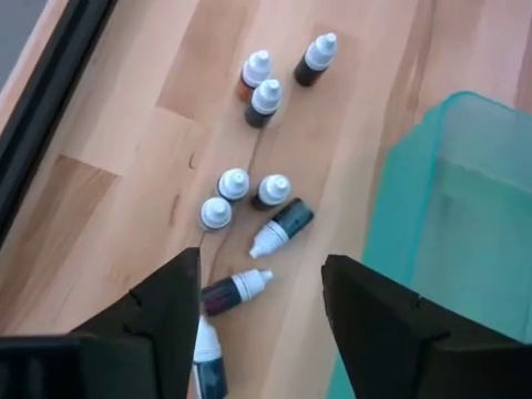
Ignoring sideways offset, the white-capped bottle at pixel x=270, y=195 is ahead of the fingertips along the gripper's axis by 10.3 cm.
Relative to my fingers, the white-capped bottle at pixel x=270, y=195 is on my right.
